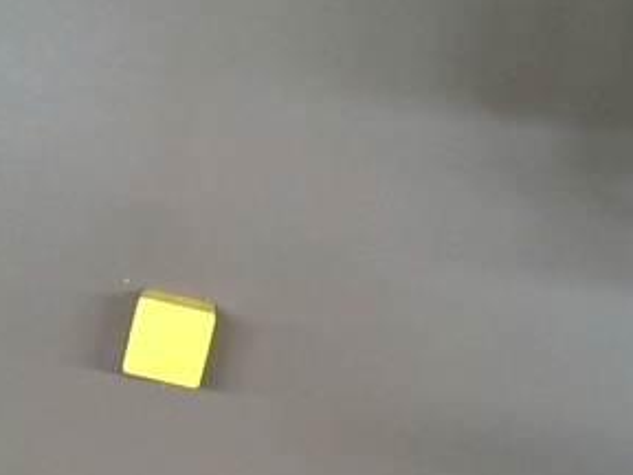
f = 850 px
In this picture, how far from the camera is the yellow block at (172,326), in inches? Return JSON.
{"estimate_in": 20.6}

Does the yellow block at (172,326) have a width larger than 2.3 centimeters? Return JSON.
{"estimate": true}

